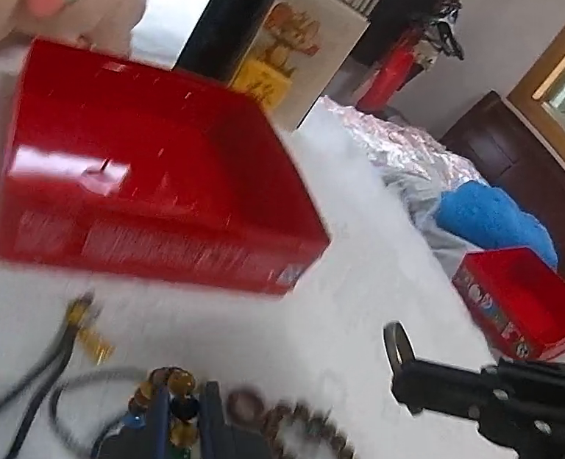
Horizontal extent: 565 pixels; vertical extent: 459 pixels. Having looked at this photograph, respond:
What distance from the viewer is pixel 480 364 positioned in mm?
527

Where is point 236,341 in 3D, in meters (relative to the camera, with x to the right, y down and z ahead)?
(-0.033, 0.082, 0.324)

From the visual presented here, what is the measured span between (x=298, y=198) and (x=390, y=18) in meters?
2.323

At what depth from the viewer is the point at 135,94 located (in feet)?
1.451

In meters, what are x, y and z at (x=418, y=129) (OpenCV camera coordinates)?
(0.868, -0.628, 2.705)

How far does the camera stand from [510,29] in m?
2.408

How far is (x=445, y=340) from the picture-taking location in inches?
20.03

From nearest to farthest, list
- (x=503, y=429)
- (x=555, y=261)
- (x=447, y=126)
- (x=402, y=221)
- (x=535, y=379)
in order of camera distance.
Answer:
(x=503, y=429) → (x=535, y=379) → (x=402, y=221) → (x=555, y=261) → (x=447, y=126)

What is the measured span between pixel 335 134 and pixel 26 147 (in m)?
0.533

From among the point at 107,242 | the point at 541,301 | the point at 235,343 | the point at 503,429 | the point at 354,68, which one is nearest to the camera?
the point at 503,429

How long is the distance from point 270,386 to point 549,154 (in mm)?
2702

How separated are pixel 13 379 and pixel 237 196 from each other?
0.293 meters

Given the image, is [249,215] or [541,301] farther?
[541,301]

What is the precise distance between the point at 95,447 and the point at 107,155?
0.876 ft

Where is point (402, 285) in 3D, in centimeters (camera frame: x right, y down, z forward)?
(14.7, 6.3, 53.0)

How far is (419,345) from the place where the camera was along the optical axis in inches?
18.40

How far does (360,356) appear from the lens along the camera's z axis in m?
0.394

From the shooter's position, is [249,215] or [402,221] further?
[402,221]

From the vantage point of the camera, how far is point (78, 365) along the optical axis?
237mm

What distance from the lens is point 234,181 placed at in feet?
1.547

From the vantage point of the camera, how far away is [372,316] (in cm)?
44.9

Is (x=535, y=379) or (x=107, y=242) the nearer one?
(x=535, y=379)

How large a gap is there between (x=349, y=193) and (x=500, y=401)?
18.58 inches
